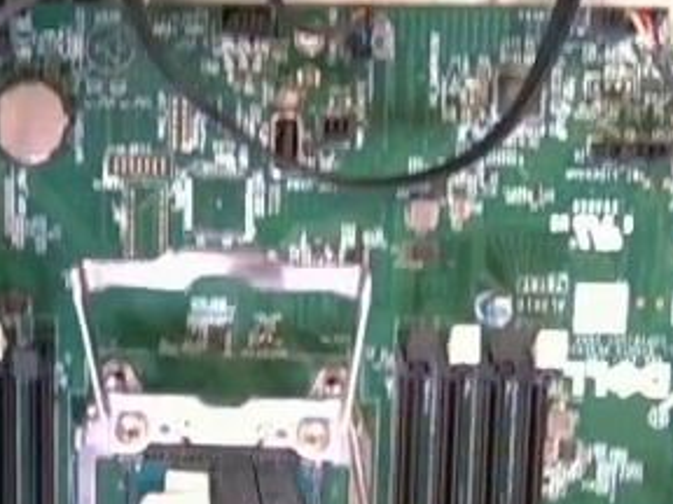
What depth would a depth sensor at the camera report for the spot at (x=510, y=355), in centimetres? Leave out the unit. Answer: 23
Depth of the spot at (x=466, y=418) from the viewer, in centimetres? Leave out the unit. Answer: 24
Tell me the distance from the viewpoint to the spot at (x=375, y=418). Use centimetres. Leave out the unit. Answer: 24
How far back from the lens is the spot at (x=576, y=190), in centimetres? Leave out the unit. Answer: 24
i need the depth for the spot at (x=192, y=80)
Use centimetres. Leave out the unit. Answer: 23
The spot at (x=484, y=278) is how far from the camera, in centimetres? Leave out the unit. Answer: 24
